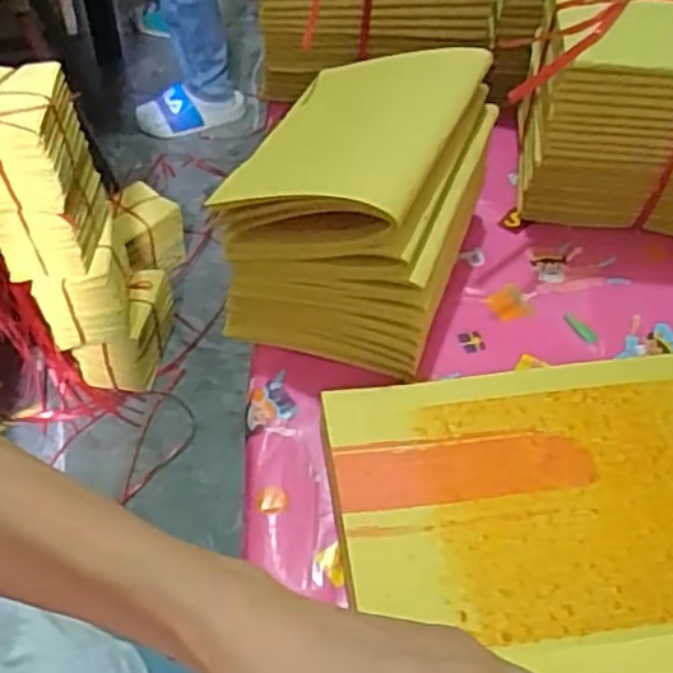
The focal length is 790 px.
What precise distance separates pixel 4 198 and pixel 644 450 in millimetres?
938

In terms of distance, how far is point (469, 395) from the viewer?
43.1 cm

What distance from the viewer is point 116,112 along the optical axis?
1.730m

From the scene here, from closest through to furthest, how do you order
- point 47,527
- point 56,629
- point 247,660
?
1. point 247,660
2. point 47,527
3. point 56,629

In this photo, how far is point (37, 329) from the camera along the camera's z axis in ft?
4.186

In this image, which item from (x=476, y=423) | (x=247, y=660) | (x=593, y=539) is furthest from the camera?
(x=476, y=423)

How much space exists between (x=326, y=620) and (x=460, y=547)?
137 mm

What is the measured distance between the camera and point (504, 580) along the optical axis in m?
0.364

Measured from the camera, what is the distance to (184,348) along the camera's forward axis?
1397 mm

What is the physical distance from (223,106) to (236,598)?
1.592m

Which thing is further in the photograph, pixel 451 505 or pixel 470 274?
pixel 470 274

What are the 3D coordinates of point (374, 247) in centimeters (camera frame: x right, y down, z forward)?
(1.9, -4.4, 40.4)

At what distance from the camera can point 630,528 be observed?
1.257 ft

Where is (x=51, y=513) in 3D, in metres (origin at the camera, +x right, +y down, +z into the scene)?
(-0.101, 0.063, 0.277)

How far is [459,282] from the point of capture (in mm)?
514

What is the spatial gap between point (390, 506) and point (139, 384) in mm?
1017

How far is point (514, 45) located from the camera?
0.565 m

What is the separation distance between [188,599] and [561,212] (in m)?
0.388

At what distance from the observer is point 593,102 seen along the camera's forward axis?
0.471 meters

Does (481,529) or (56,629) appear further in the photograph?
(56,629)

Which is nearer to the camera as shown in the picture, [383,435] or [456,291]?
[383,435]

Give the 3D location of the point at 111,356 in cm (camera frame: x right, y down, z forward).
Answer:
(-36.9, 3.5, 129.8)

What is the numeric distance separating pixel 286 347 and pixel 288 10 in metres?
0.250
